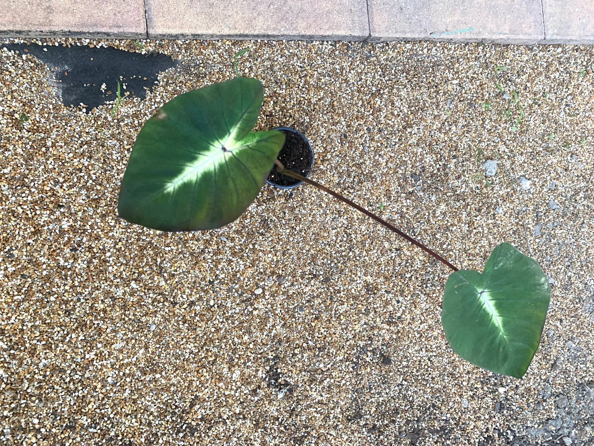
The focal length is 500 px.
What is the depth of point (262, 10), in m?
1.043
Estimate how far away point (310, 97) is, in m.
1.075
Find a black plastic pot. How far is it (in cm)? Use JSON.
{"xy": [292, 159], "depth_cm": 105.0}
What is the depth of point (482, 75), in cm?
113.6
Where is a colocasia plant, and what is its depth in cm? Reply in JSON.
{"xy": [236, 166], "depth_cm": 74.9}
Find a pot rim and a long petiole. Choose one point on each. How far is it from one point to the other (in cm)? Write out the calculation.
Pot rim: pixel (310, 151), depth ≈ 104.5 cm
Long petiole: pixel (361, 209), depth ≈ 94.4 cm
Offset across the image ≈ 15.8 cm
Depth offset = 104.5 - 94.4 = 10.1 cm
Total distance = √(offset across the image² + depth offset²) = √(15.8² + 10.1²) = 18.8 cm
